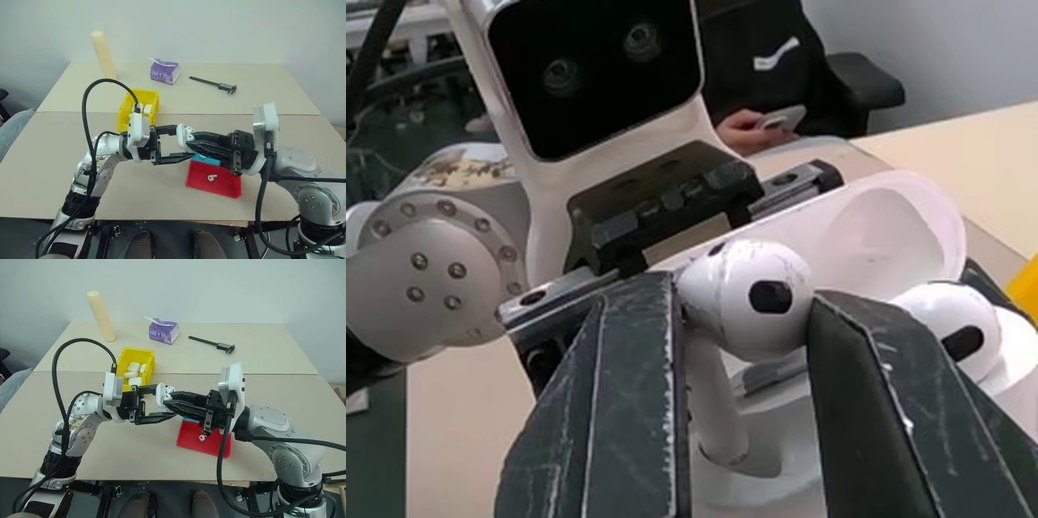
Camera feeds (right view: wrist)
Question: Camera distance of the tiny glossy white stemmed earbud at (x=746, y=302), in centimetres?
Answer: 9.7

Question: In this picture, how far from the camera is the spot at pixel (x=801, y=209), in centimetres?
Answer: 11.9

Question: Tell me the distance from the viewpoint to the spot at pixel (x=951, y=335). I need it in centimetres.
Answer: 11.0

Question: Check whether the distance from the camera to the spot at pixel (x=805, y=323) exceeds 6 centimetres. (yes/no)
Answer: yes

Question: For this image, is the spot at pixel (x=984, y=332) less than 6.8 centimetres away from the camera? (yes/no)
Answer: no

